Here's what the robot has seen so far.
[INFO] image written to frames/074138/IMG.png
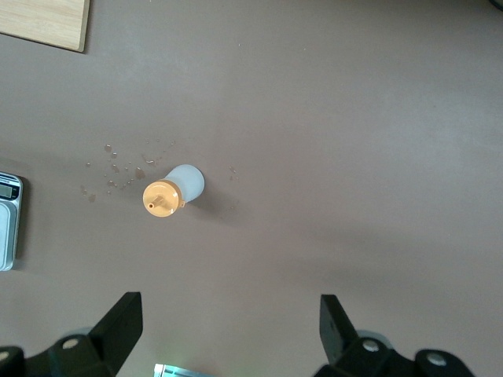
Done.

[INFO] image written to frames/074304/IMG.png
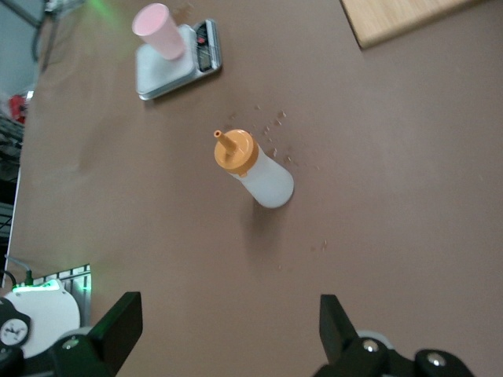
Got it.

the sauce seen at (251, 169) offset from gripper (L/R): 1.1 centimetres to the right
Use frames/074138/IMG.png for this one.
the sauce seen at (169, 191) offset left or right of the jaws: 10.7 centimetres to the left
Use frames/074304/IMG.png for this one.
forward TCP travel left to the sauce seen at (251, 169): 20.8 centimetres
